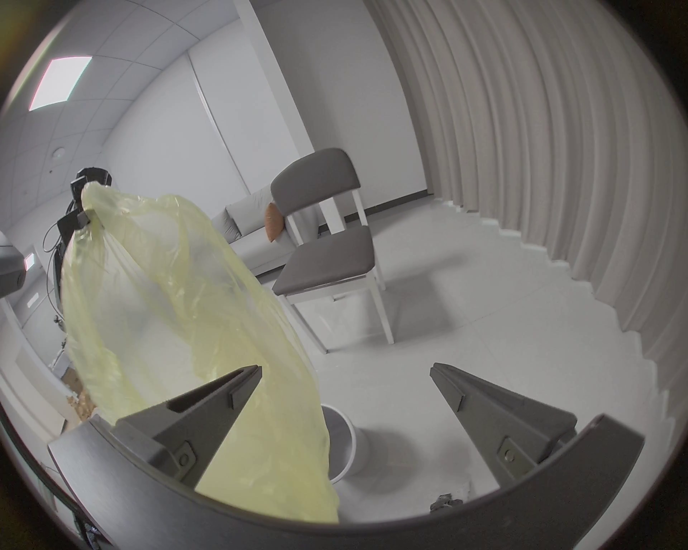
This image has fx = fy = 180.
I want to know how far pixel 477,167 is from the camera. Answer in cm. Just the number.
109.6
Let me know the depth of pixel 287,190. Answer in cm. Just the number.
77.2
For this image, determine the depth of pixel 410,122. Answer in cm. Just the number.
158.4
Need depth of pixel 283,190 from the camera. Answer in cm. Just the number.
77.3
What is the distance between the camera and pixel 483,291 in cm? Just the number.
78.1
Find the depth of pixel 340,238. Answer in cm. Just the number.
77.3
